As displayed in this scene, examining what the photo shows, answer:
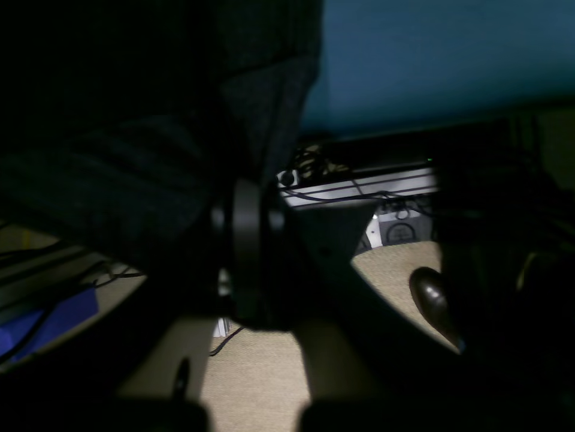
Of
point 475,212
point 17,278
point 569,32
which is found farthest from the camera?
point 475,212

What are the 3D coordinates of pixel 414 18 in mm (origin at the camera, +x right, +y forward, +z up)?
(59, 161, 93)

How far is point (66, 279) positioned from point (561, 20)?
1.653ft

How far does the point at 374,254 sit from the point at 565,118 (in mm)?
563

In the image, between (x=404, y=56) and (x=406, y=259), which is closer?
(x=404, y=56)

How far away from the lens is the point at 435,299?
2.942 feet

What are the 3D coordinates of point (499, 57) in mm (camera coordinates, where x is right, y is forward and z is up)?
(97, 160, 73)

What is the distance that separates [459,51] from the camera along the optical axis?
0.16 metres

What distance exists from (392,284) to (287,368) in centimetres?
40.8

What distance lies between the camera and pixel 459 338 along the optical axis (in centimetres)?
85.7

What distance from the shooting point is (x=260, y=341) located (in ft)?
3.32

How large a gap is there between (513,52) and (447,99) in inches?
1.29

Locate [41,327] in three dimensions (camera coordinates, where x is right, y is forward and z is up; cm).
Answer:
(-28.0, 34.7, -12.8)

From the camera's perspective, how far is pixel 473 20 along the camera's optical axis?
15.9cm

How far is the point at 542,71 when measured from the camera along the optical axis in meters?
0.16

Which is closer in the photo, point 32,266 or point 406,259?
point 32,266

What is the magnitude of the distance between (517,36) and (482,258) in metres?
0.86

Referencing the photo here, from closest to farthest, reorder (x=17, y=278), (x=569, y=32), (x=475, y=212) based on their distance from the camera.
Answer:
(x=569, y=32)
(x=17, y=278)
(x=475, y=212)

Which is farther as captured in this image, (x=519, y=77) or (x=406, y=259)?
(x=406, y=259)

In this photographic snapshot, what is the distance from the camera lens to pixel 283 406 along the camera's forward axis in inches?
40.87

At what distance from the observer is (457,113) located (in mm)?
167

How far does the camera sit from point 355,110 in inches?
6.71
